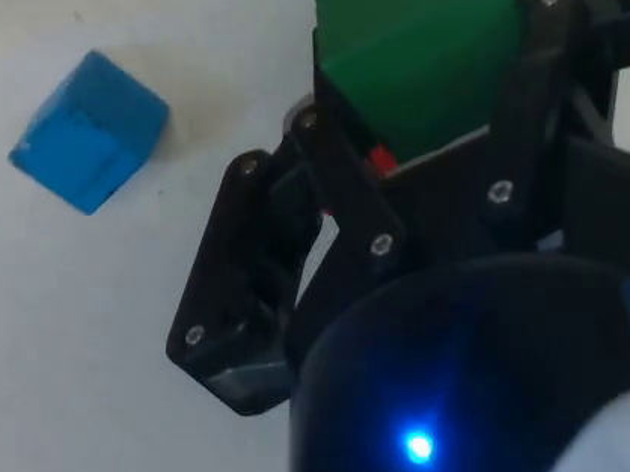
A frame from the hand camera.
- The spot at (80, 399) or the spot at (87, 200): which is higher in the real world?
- the spot at (87, 200)
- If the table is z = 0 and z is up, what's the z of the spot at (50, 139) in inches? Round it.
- 2 inches
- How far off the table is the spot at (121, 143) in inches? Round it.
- 2 inches
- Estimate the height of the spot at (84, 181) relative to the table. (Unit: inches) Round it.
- 2 inches
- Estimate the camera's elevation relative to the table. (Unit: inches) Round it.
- 15 inches
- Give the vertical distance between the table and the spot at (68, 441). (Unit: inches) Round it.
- 0 inches
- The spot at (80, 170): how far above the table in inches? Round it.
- 2 inches
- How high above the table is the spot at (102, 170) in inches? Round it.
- 2 inches
